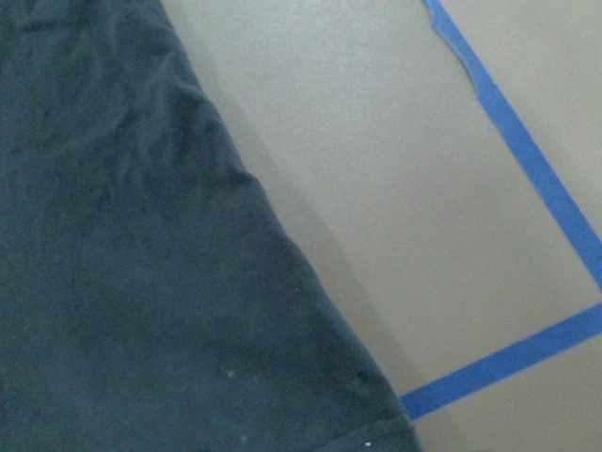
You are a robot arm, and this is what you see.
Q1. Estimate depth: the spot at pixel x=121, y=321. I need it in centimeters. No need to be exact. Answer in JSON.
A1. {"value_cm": 20}

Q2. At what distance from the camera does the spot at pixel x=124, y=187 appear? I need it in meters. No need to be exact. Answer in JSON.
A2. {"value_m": 0.21}

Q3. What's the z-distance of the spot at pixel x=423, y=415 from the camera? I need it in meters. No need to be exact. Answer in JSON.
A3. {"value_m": 0.17}

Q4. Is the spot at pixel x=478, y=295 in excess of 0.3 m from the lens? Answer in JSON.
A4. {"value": false}

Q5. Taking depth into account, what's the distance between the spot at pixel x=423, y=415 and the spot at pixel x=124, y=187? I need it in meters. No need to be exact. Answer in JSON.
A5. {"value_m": 0.17}

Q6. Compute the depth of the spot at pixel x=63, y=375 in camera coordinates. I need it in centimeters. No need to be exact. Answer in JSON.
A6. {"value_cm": 20}

